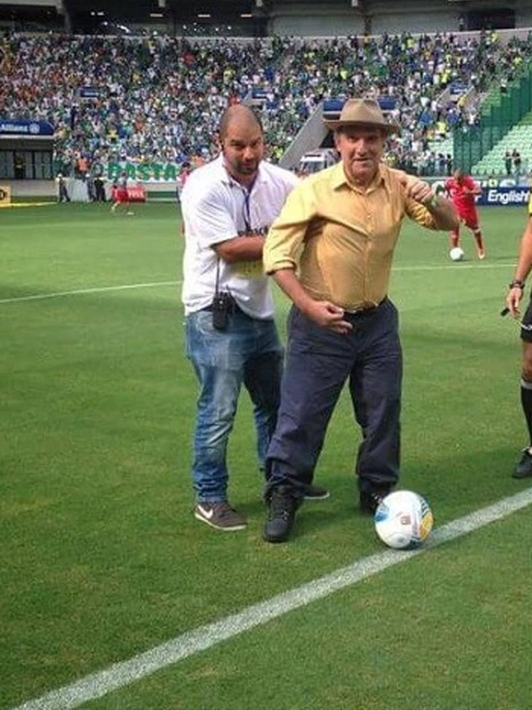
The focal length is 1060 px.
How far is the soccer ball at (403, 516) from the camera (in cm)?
500.0
